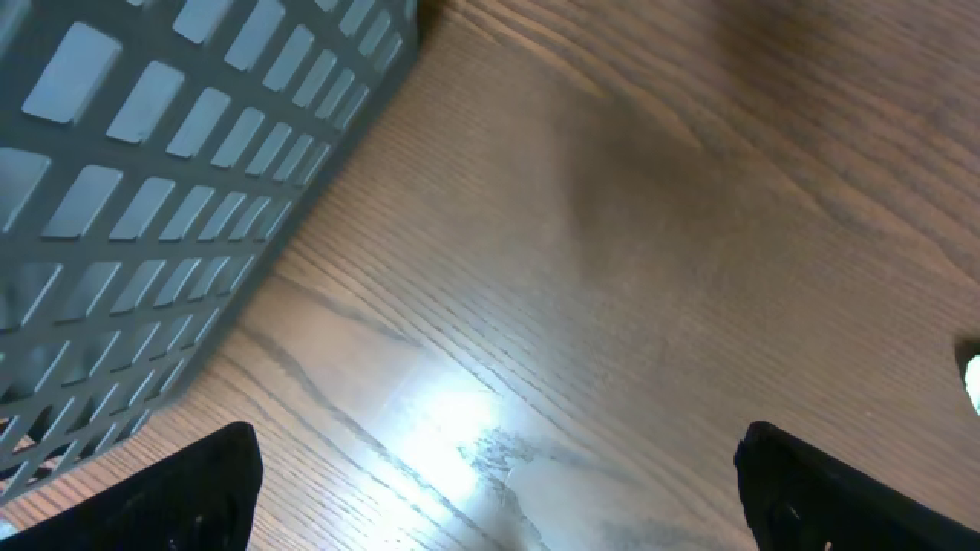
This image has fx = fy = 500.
Q: Where is the grey plastic lattice basket at 186,106 left-right relative to the gripper fingers, and how far?
A: left: 9.9 centimetres
Q: With 4 centimetres more along my pointing direction, would I still be short of the grey plastic lattice basket at 186,106? Reply YES or NO.
A: YES
